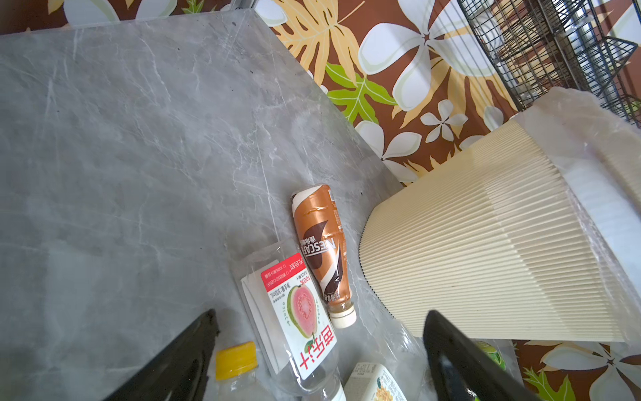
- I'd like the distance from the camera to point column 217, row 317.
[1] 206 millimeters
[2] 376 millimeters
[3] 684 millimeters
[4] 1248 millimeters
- [1] 206 millimeters
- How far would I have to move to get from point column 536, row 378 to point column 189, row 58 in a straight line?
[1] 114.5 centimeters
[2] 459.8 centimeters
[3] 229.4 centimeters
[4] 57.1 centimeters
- [1] 114.5 centimeters
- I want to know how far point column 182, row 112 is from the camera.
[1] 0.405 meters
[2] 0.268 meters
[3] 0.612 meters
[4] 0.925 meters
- [2] 0.268 meters
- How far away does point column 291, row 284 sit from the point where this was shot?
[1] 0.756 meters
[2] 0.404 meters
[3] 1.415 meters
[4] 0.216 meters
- [4] 0.216 meters
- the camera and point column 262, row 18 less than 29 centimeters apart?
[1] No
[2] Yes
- [1] No
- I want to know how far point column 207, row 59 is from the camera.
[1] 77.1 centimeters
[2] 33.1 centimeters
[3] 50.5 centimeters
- [2] 33.1 centimeters
